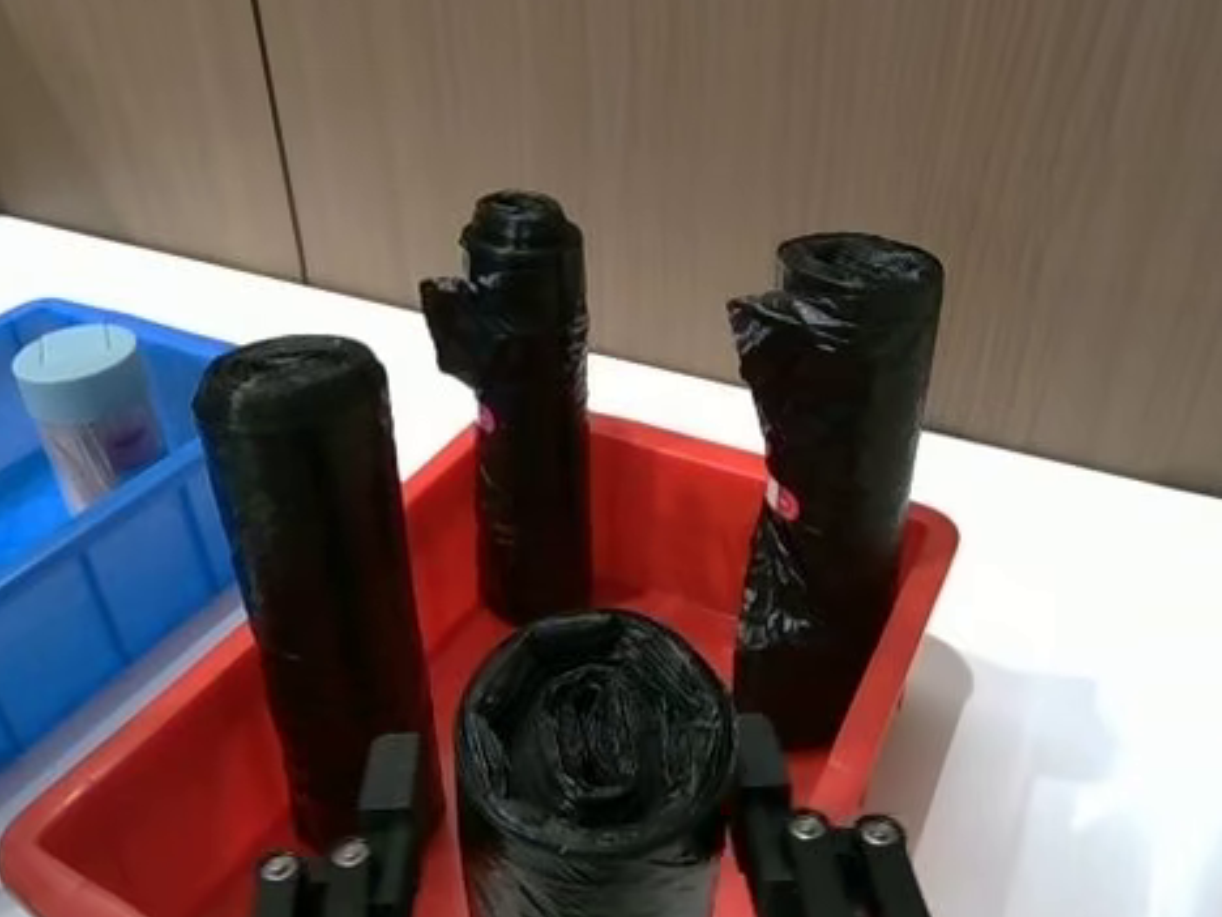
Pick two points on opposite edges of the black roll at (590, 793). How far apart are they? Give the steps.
True size ≈ 3.8 cm
Opposite edges: (461, 798), (729, 788)
Size in pixels = √((729 − 461)² + (798 − 788)²) = 268 px
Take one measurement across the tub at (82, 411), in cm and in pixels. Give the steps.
True size ≈ 4.7 cm
Opposite edges: (39, 432), (149, 384)
Size in pixels = √((149 − 39)² + (432 − 384)²) = 120 px
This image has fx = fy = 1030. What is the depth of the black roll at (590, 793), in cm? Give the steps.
Distance = focal length × true size ÷ size in pixels = 1030 × 3.8 ÷ 268 = 14.6 cm
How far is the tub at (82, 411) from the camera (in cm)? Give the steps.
Distance = focal length × true size ÷ size in pixels = 1030 × 4.7 ÷ 120 = 40.3 cm
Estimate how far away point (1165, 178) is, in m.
0.400
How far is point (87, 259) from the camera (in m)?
0.717
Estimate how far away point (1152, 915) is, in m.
0.292
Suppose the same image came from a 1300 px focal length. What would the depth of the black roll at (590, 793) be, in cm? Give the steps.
Distance = focal length × true size ÷ size in pixels = 1300 × 3.8 ÷ 268 = 18.4 cm
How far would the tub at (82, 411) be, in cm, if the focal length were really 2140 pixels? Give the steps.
Distance = focal length × true size ÷ size in pixels = 2140 × 4.7 ÷ 120 = 83.8 cm
